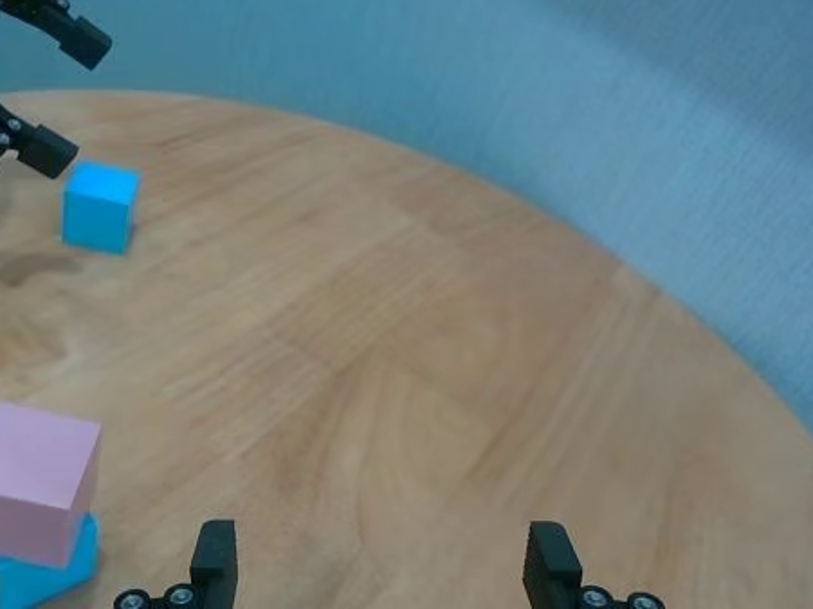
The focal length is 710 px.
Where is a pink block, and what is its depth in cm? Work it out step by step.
Location: (24, 480)
Edge pixels: (9, 556), (37, 409)
Size in the image = √((37 - 9)² + (556 - 409)²) = 150 px
Actual size ≈ 4.0 cm
Depth = focal length × actual size / size in the image = 710 × 4.0 / 150 = 18.9 cm
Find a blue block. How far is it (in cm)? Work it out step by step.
Location: (101, 191)
Edge pixels: (90, 247), (107, 166)
Size in the image = √((107 - 90)² + (247 - 166)²) = 83 px
Actual size ≈ 4.1 cm
Depth = focal length × actual size / size in the image = 710 × 4.1 / 83 = 35.1 cm
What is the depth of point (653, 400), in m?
0.397
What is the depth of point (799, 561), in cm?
33.4
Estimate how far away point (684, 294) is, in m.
0.491
